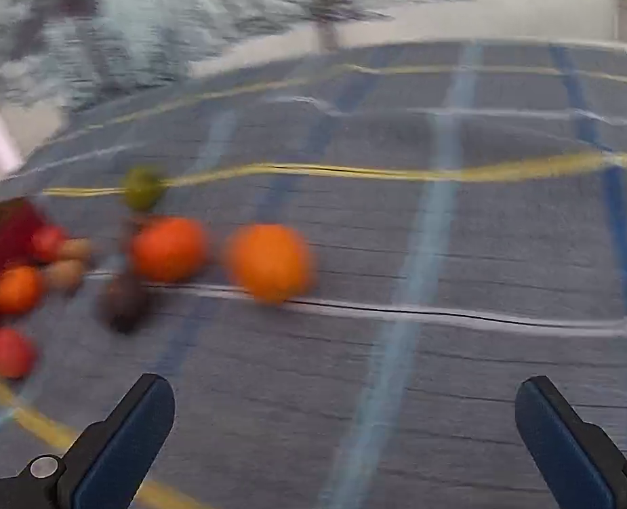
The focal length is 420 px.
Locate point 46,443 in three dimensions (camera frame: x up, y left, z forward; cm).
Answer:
(-9.8, 14.3, 17.0)

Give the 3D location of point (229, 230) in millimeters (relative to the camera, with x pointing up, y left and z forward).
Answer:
(15, 54, 262)

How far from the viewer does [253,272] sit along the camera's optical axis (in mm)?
192

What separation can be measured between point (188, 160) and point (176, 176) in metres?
0.026

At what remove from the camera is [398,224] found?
0.744 feet

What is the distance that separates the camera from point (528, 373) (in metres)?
0.141

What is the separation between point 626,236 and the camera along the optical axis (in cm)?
17.0

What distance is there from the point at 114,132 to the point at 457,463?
1.938ft

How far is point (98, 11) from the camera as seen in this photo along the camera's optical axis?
670mm

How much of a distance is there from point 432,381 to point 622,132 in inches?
9.69

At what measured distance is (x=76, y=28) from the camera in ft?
2.290

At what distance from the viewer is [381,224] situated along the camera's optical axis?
0.756ft

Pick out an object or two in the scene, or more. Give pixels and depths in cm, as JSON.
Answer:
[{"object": "dark fruit", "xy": [125, 306], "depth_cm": 21.0}, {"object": "tangerine", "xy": [169, 249], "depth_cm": 21.6}]

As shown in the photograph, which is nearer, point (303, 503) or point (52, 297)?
point (303, 503)

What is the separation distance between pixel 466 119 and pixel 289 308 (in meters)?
0.177

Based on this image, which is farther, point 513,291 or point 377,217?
point 377,217

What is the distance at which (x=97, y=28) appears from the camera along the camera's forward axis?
0.697m

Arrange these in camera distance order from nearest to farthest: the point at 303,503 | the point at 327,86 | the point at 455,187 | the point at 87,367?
1. the point at 303,503
2. the point at 87,367
3. the point at 455,187
4. the point at 327,86
